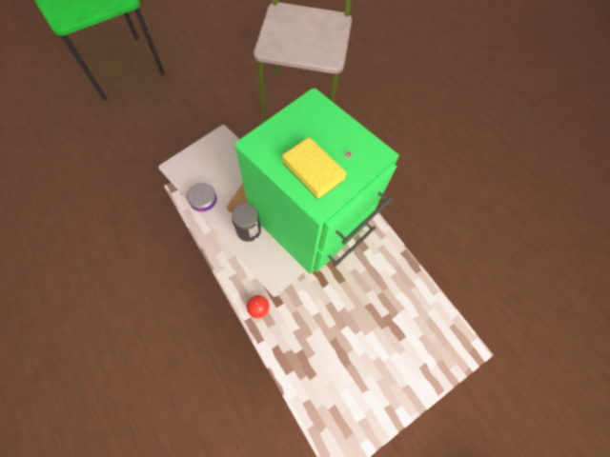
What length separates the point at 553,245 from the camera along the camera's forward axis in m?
1.844

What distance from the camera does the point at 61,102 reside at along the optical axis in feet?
6.827

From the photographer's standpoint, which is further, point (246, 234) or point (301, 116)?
point (246, 234)

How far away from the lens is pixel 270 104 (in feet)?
7.042

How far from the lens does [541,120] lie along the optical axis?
2191 millimetres

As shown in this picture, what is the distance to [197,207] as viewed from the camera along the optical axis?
102.3cm

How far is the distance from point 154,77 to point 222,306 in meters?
1.530

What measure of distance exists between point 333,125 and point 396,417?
71.6cm

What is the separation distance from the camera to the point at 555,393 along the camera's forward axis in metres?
1.549

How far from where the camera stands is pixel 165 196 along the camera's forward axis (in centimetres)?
185.8

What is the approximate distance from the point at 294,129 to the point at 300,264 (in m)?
0.388

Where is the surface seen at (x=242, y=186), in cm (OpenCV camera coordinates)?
(-19.0, -12.9, 106.1)

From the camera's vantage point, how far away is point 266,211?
0.900 m

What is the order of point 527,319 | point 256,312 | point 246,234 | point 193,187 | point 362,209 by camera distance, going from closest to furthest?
point 362,209 → point 256,312 → point 246,234 → point 193,187 → point 527,319

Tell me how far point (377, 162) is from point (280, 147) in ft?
0.691

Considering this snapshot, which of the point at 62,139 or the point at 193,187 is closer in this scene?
the point at 193,187

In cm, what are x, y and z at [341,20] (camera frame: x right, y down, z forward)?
(18.9, -107.3, 179.9)
